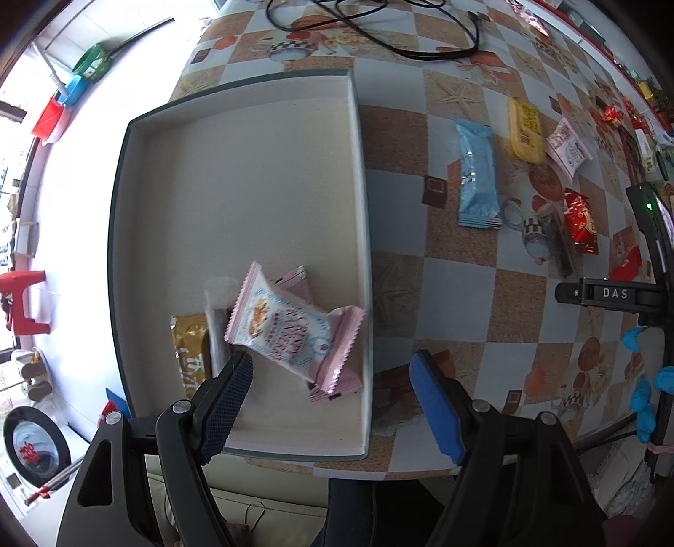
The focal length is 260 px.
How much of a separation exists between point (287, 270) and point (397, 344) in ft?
0.321

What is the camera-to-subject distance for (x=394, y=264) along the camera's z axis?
183mm

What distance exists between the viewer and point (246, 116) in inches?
7.05

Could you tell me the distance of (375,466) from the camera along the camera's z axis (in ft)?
0.630

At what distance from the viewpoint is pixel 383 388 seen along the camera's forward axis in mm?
190

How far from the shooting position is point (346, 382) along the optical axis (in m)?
0.175

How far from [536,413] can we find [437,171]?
255 millimetres

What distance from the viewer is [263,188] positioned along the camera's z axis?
0.183 m

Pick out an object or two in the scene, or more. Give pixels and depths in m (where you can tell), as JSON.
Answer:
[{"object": "shallow cream box", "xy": [252, 177], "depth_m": 0.183}, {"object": "light blue packet", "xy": [478, 177], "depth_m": 0.159}, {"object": "black cable", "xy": [419, 54]}, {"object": "gold packet", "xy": [192, 358], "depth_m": 0.187}]

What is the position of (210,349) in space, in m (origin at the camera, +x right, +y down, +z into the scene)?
(-0.098, 0.050, 0.190)

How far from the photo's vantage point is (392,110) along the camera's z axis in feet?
0.565

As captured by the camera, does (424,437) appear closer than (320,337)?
No

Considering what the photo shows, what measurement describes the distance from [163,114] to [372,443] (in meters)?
0.361

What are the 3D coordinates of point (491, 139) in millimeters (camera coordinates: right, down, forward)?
(138, -128, 165)

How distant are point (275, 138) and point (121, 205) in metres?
0.162

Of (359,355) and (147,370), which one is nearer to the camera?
(359,355)

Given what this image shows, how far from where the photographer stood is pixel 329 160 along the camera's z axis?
0.178m
